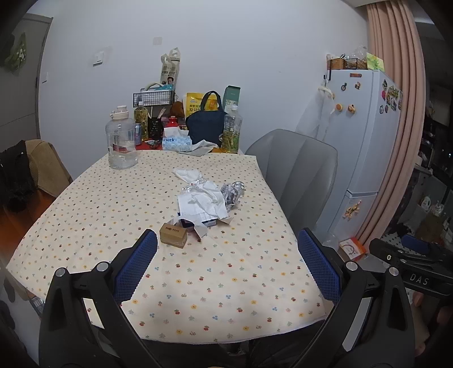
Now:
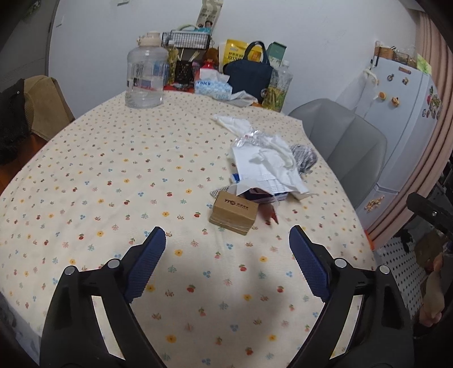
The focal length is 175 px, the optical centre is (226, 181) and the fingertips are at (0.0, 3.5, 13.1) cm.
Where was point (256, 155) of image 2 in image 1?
[191, 198]
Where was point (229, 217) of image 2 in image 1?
[169, 237]
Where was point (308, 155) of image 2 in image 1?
[230, 191]
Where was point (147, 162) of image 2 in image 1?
[126, 210]
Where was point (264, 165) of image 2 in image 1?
[197, 204]
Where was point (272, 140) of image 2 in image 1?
[202, 186]
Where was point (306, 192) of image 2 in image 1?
[225, 217]
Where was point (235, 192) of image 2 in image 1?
[172, 223]
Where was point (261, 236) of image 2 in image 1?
[193, 248]
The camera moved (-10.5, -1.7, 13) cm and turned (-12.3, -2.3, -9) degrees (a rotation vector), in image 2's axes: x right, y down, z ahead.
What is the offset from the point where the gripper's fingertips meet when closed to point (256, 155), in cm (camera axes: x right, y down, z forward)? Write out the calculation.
Same point in image 1: (191, 198)
Lens distortion: small
Without the rotation = (191, 198) rotated by (12.3, 2.3, 9) degrees = (199, 155)
Parallax in x = 199 - 256 = -57 px
Pixels from centre = 199 - 226 = -27 px
Depth = (focal length * move right - pixels from centre * move ahead) / parallax = (175 * (-10.5) - (-27) * 13) / (-57) = (-1837.5 - (-351)) / (-57) = -1486.5 / (-57) = 26.1 cm
Right of the camera = (x - centre x) * depth / focal length = (256 - 226) * 26.1 / 175 = 4.5 cm
Down from the camera = (y - centre y) * depth / focal length = (155 - 181) * 26.1 / 175 = -3.9 cm
From the fingertips = (right, down, depth) - fingertips = (4.5, -3.9, 26.1) - (0.0, 3.5, 13.1) = (4.5, -7.4, 13.0) cm
Between the fingers? no
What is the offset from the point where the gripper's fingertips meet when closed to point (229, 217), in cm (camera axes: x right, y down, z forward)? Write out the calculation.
Same point in image 1: (169, 237)
Lens distortion: too large to triangulate
Estimated depth: about 18.0 cm
Right of the camera = (x - centre x) * depth / focal length = (229 - 226) * 18.0 / 175 = 0.3 cm
Down from the camera = (y - centre y) * depth / focal length = (217 - 181) * 18.0 / 175 = 3.7 cm
From the fingertips = (right, down, depth) - fingertips = (0.3, 3.7, 18.0) - (0.0, 3.5, 13.1) = (0.3, 0.2, 4.9) cm
Between the fingers? no
